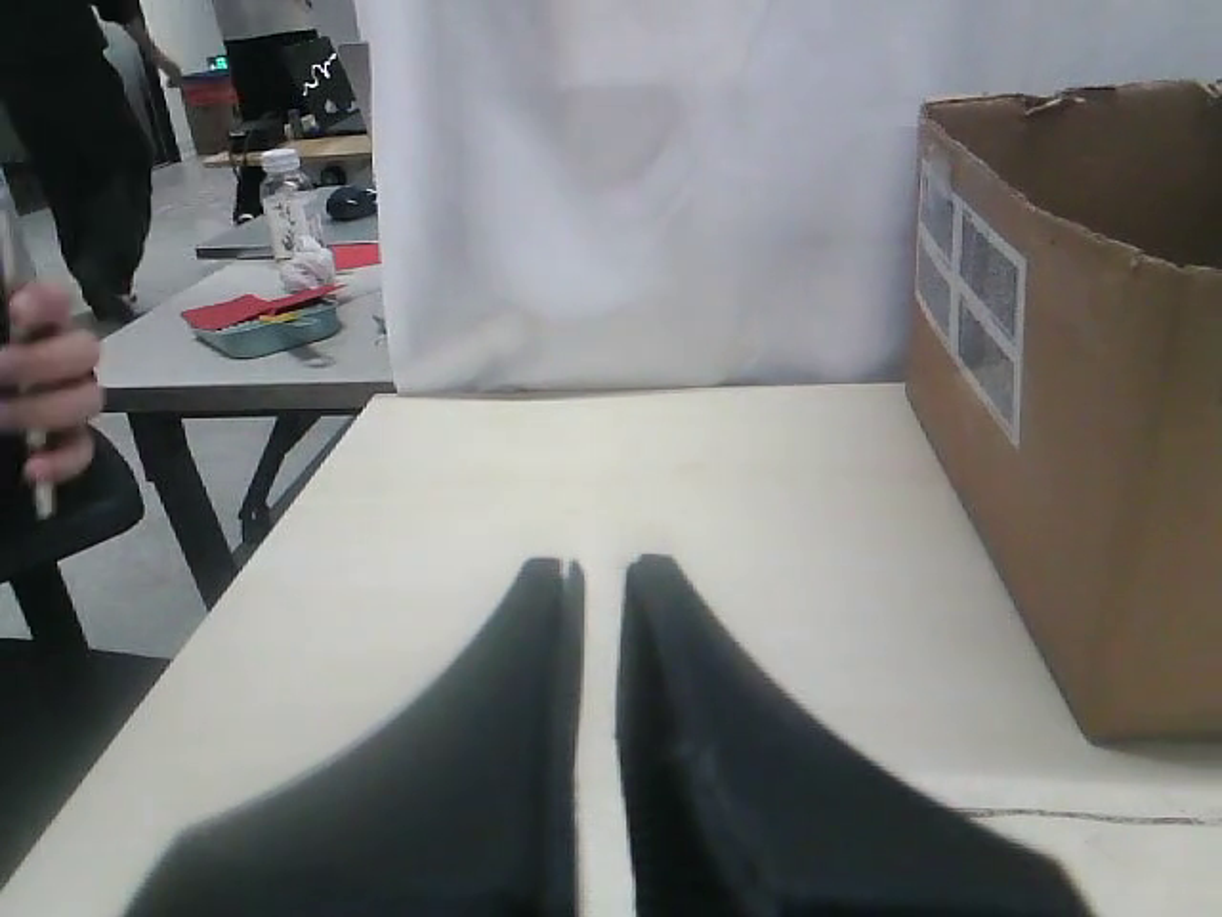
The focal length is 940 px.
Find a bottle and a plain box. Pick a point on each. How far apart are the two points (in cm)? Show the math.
Bottle: pixel (287, 191), depth ≈ 100.0 cm
Plain box: pixel (1066, 354), depth ≈ 36.1 cm
Difference across the image ≈ 55.6 cm
Depth difference = 100.0 − 36.1 = 63.9 cm
Total distance = √(difference across the image² + depth difference²) = √(55.6² + 63.9²) = 84.7 cm
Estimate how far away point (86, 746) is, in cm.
43.5
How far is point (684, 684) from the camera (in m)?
0.083
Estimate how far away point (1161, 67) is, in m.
0.586
